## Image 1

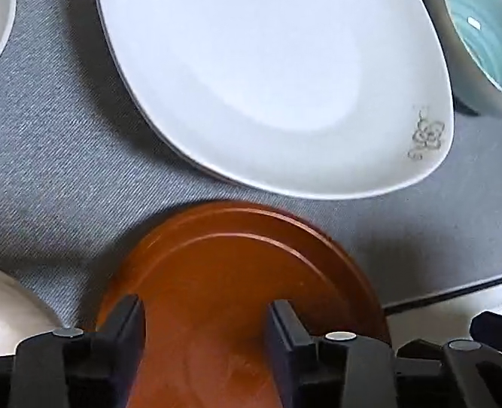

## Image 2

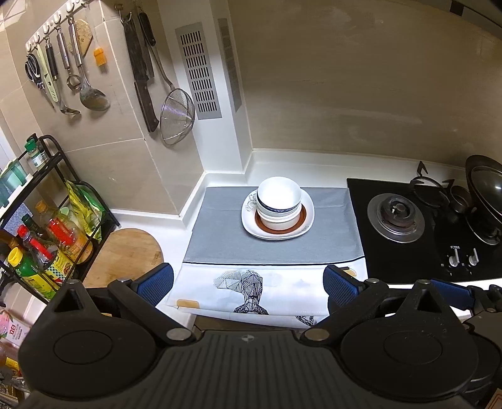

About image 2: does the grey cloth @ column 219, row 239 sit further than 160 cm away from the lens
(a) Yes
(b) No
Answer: b
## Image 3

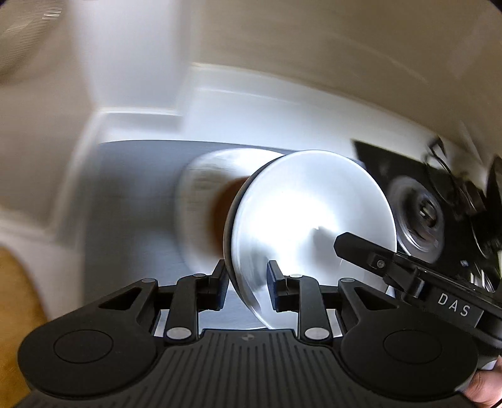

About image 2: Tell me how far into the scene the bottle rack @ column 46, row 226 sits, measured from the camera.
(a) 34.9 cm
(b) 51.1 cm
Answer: b
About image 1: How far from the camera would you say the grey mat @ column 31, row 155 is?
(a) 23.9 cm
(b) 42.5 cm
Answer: a
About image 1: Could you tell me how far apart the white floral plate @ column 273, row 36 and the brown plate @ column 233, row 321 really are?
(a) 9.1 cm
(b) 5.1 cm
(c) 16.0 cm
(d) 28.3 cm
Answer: c
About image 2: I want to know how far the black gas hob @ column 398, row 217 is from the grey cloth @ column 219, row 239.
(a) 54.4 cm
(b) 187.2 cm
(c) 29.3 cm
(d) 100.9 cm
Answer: a
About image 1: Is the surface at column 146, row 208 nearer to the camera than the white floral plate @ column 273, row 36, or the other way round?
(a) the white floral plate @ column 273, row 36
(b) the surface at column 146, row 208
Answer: b
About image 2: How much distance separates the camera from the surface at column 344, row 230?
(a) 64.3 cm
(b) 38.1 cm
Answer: a
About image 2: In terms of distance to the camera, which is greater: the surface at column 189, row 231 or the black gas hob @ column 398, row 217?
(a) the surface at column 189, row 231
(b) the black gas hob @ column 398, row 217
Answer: a
